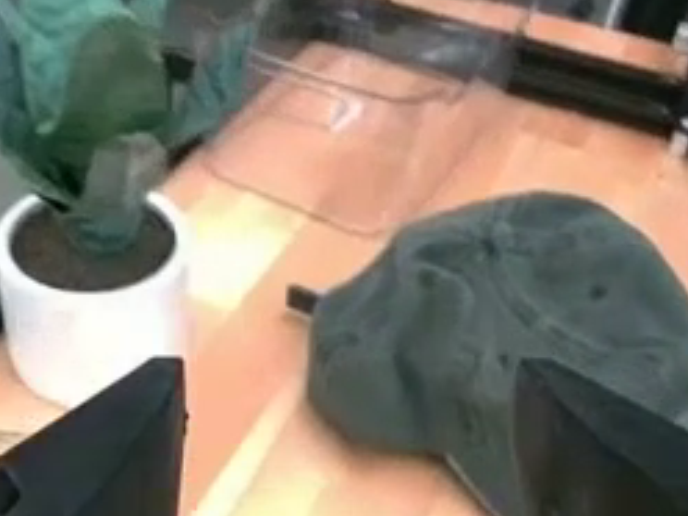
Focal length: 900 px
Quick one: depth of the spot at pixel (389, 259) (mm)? 469 millimetres
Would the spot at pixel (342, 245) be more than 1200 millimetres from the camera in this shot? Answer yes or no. No
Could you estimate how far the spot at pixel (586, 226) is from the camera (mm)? 497 millimetres
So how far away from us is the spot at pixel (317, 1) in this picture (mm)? 720 millimetres
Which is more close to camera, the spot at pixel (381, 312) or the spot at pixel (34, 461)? The spot at pixel (34, 461)
